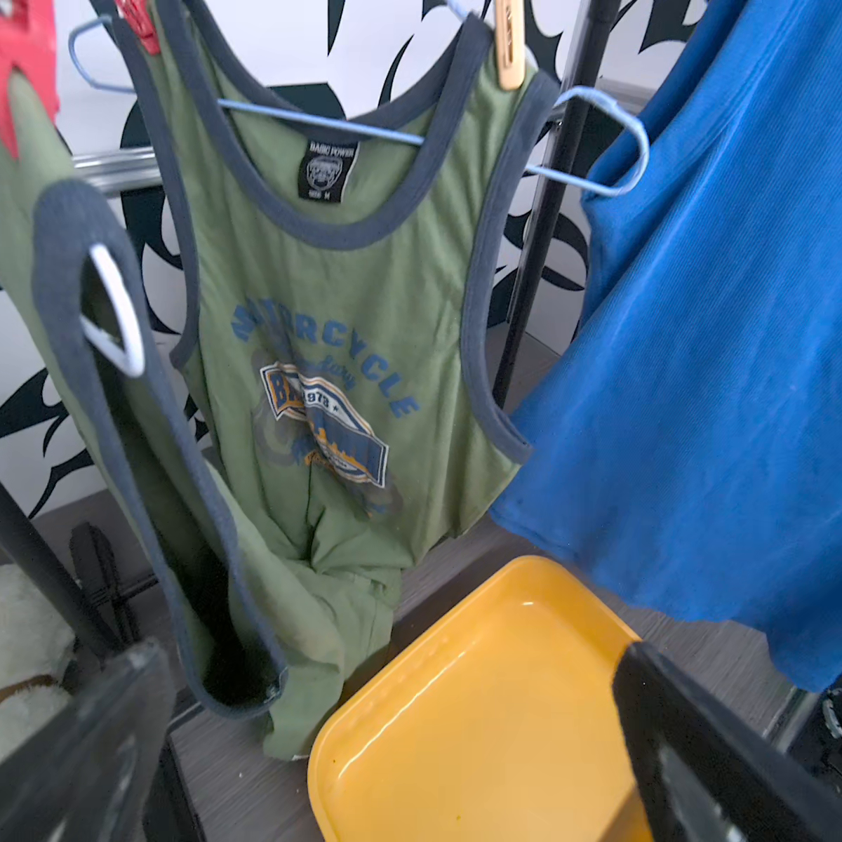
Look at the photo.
What distance along the pointing axis separates the jaws from the clothespin near 3,45?
2.5 in.

How far sideways must you move the gripper to be aligned with the clothespin near 3,45?
Left: 3.3 in.

how much up/down does the arm need to go, in the gripper's own frame, to face the clothespin near 3,45 straight on
Up: 4.2 in.

